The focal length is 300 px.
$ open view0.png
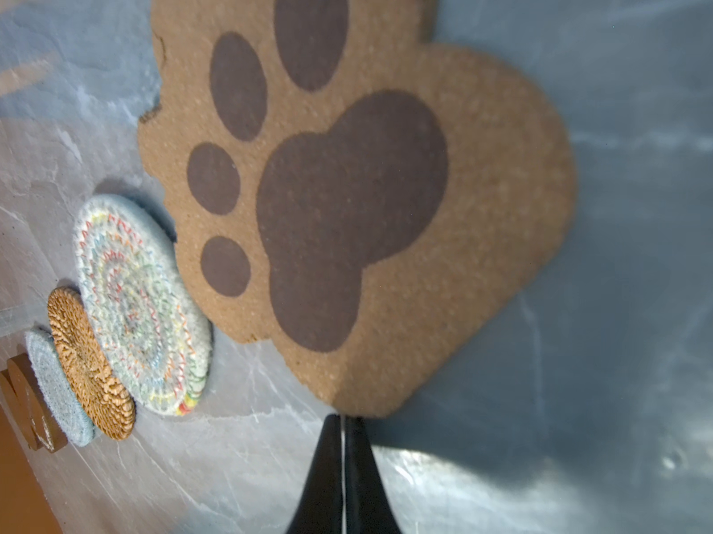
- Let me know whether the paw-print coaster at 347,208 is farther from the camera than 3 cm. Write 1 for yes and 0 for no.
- 1
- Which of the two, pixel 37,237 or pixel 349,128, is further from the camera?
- pixel 37,237
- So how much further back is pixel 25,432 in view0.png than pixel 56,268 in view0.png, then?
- 19.1 cm
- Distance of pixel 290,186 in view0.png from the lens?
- 7.7 cm
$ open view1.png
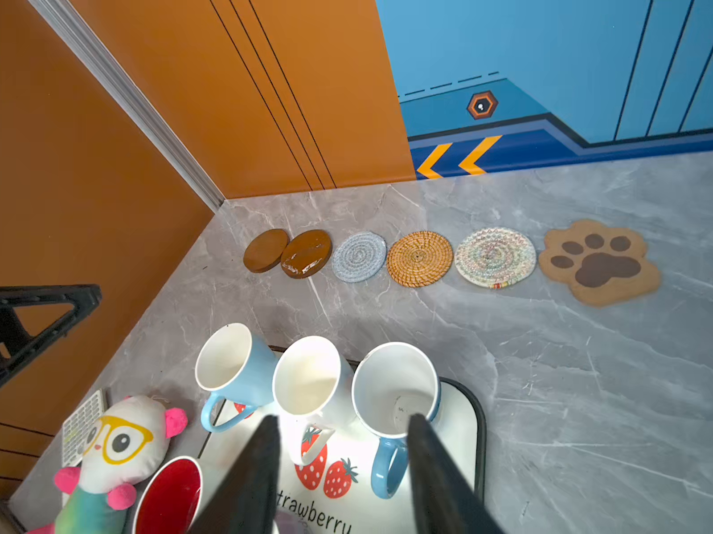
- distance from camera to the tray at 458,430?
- 33.5 cm
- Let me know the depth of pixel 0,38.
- 50.8 cm
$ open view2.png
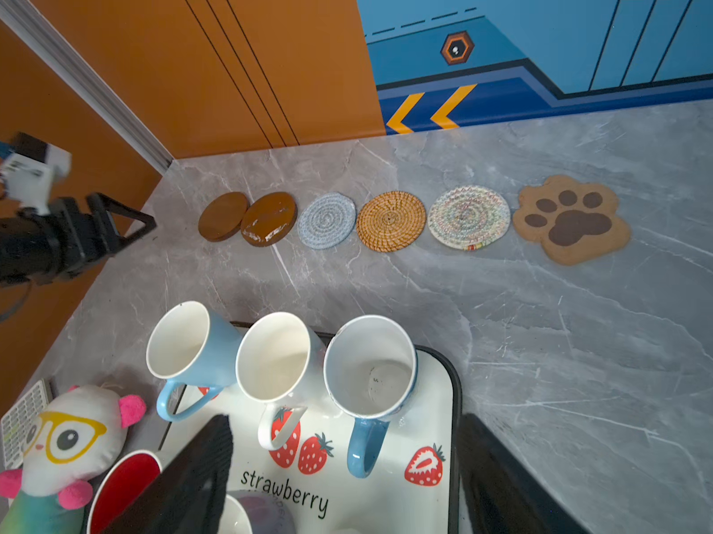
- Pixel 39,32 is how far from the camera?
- 54.0 cm
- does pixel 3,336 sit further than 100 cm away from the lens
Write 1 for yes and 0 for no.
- 0
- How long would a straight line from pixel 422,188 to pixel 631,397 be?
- 33.5 cm
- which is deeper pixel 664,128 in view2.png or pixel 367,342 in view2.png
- pixel 664,128 in view2.png
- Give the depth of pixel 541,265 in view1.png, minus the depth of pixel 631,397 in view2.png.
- 12.3 cm
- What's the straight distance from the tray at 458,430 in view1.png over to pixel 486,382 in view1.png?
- 6.2 cm
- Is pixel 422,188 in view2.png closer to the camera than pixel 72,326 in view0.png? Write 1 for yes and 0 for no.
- 0
